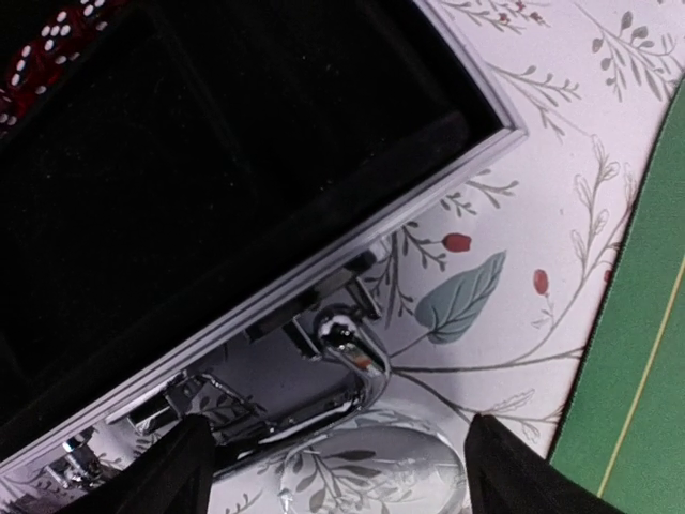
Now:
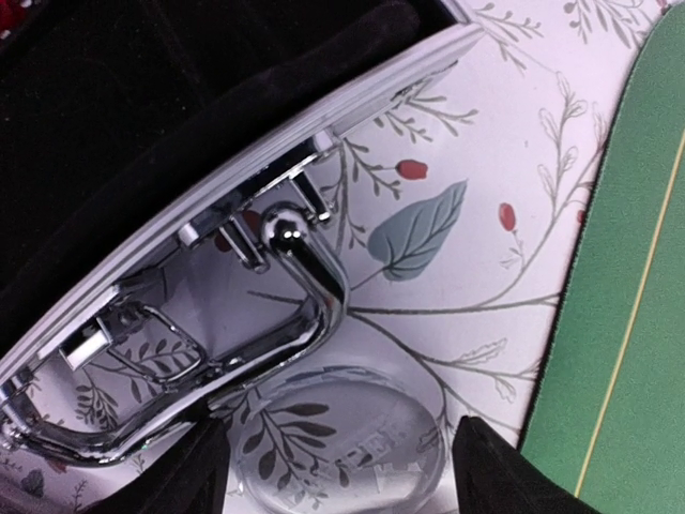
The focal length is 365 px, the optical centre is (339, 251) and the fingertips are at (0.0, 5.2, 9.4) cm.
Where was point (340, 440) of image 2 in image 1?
[384, 479]
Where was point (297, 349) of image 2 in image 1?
[340, 415]
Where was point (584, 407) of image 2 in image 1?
[601, 444]
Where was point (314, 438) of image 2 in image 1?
[360, 478]
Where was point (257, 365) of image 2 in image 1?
[306, 427]
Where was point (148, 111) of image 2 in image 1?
[196, 186]
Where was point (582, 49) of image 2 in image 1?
[617, 108]
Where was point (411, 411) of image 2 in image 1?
[447, 456]
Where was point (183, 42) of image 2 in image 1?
[232, 128]
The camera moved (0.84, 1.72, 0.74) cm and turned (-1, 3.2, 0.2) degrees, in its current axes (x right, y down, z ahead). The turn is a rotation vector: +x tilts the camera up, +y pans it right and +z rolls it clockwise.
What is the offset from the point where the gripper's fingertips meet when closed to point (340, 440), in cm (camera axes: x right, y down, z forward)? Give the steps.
Match in image 1: (384, 479)
Lens distortion: too large to triangulate
Depth by eye ≈ 9.7 cm
Right of the camera ≈ 0.0 cm
Down from the camera ≈ 5.5 cm
Offset = (right, down, depth) − fingertips = (0.0, 5.5, 9.7) − (0.0, 5.2, 9.4) = (0.0, 0.3, 0.3) cm
Between the fingers? yes
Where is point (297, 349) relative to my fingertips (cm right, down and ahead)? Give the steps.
Match in image 1: (340, 415)
Lens distortion: too large to triangulate
Depth by eye ≈ 8.7 cm
Right of the camera = (x − centre x) × depth ÷ focal length = (297 − 339) × 8.7 ÷ 365 = -1.0 cm
Down from the camera = (y − centre y) × depth ÷ focal length = (349 − 251) × 8.7 ÷ 365 = 2.3 cm
Offset = (right, down, depth) − fingertips = (-1.0, 2.3, 8.7) − (0.0, 5.2, 9.4) = (-1.0, -2.9, -0.7) cm
Between the fingers? no
